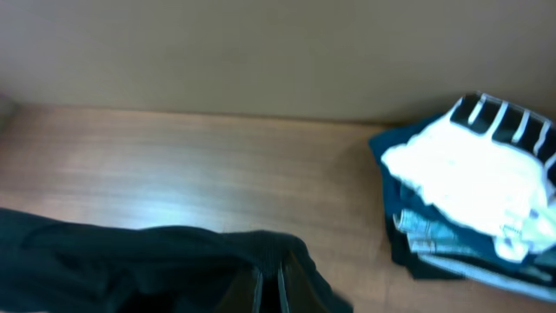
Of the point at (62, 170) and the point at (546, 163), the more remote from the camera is the point at (62, 170).
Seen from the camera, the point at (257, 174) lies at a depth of 59.4 cm.
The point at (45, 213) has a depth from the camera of 65.6 cm.
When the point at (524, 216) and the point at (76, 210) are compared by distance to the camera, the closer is the point at (524, 216).
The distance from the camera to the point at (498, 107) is 39.9 cm.
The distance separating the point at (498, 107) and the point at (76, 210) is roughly 83.4 cm.
